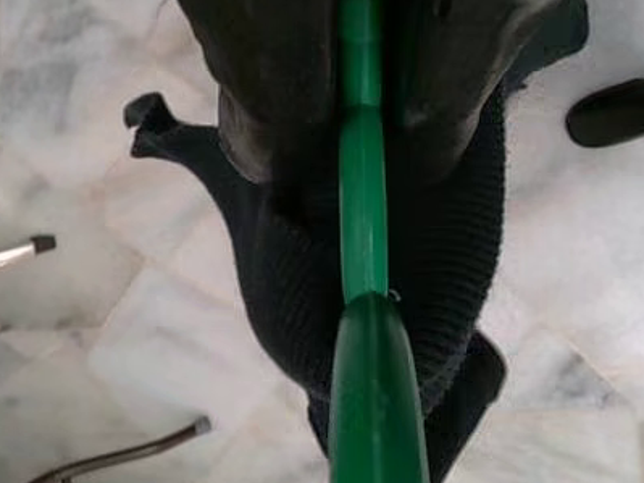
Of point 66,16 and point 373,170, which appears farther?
point 66,16

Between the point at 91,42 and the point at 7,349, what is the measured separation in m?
0.531

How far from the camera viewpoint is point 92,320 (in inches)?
38.89

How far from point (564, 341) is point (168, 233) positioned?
0.561 meters

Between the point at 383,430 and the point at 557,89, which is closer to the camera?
the point at 383,430

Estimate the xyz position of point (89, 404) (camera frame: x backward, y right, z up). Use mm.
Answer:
(-1053, -382, -267)

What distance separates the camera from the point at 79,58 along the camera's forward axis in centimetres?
83.1

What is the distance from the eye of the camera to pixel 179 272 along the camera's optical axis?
0.930m

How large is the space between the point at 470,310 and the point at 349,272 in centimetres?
3.1

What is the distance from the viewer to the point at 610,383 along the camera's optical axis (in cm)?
88.2

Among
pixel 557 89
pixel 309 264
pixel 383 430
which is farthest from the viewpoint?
pixel 557 89

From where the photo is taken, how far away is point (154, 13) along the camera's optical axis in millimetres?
789

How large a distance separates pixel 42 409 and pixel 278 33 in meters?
1.156

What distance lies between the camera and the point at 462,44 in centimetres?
6.7

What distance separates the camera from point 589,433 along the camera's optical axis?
3.022 feet

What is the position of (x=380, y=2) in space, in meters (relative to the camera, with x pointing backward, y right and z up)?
(-0.071, 0.006, 0.027)

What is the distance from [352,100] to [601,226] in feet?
2.581

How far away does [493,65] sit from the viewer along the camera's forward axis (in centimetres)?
7.0

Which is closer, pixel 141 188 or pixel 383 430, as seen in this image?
pixel 383 430

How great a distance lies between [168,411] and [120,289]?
218 mm

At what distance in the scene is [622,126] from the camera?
2.298ft

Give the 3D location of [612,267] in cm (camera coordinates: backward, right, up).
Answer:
(-80.7, 36.2, -3.2)

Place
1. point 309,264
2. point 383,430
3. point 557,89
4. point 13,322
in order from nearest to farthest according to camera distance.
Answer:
point 383,430 → point 309,264 → point 557,89 → point 13,322
